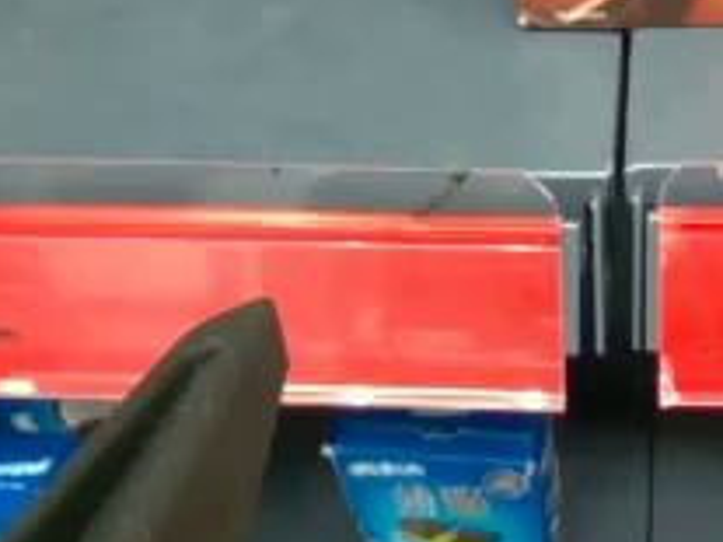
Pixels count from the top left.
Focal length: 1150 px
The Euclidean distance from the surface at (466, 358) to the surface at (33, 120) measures 10.4 centimeters.
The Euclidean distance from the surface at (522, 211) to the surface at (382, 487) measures 29.9 centimeters.
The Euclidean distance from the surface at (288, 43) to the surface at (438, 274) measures 7.2 centimeters.
